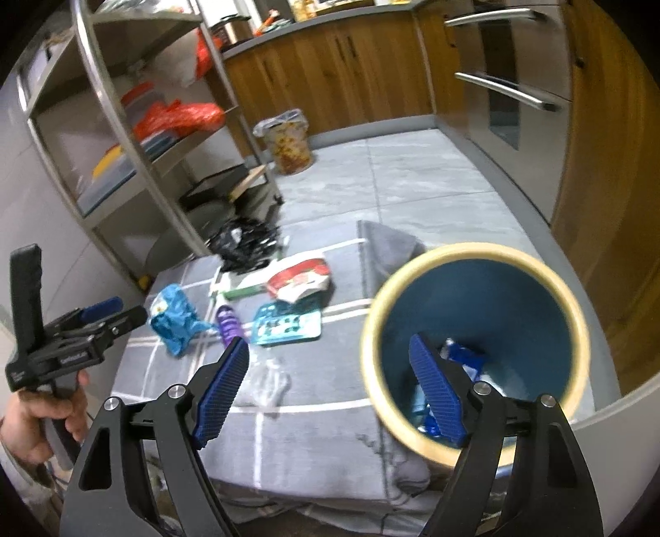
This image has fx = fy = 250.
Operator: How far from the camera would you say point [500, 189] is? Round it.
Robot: approximately 70 centimetres
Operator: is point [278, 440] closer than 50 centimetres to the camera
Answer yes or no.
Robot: yes
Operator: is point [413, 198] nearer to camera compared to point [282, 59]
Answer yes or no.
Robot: yes
